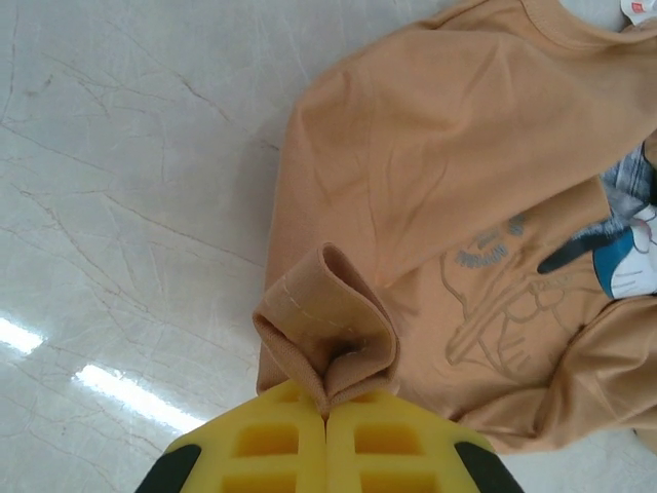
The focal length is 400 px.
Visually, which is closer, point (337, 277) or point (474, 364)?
point (337, 277)

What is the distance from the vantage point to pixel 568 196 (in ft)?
0.640

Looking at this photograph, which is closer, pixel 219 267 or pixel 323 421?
pixel 323 421

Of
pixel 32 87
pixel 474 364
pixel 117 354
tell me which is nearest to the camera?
pixel 32 87

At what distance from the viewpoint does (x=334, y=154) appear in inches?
6.90

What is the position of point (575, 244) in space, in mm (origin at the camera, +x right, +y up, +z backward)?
(130, 1, -206)

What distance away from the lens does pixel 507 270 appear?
20.7 centimetres

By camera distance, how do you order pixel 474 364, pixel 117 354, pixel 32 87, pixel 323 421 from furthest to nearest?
1. pixel 474 364
2. pixel 117 354
3. pixel 32 87
4. pixel 323 421

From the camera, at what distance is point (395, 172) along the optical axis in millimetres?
183

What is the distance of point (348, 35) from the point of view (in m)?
0.176

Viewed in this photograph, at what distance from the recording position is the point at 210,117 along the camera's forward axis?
0.162m

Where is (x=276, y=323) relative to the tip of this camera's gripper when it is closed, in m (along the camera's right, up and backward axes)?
(-0.010, 0.020, 0.013)

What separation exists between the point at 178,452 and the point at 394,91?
0.159 metres

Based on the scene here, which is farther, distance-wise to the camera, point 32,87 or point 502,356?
point 502,356

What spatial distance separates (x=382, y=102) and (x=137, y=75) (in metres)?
0.099

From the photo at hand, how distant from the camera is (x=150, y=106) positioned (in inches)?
6.07

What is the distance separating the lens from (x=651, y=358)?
0.751 feet

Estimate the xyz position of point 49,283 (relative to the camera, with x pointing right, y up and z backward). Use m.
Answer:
(-0.103, -0.014, -0.150)

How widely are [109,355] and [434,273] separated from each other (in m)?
0.147

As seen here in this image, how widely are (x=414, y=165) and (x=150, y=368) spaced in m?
0.144

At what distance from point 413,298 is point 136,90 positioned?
14.8 cm

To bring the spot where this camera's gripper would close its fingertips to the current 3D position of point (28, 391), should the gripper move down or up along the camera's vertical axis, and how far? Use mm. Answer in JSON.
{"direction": "down", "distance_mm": 20}

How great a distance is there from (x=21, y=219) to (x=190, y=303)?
0.068 m

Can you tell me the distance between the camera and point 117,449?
16.5 cm

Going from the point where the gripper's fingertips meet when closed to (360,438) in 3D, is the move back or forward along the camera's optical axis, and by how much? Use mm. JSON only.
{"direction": "back", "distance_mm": 23}

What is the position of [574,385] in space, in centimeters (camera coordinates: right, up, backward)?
(13.9, -7.6, -21.9)

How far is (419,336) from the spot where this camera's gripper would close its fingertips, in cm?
11.5
